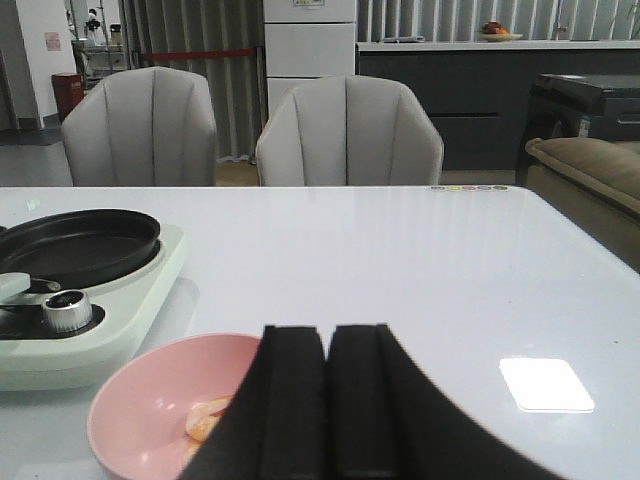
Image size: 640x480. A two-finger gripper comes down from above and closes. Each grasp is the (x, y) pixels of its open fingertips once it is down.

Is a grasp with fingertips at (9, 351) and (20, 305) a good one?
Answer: No

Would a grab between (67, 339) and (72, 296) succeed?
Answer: Yes

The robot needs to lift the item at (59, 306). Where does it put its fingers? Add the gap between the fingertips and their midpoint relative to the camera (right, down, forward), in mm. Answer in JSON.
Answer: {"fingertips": [[28, 327], [106, 307]], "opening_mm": 55, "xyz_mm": [-194, 69, 388]}

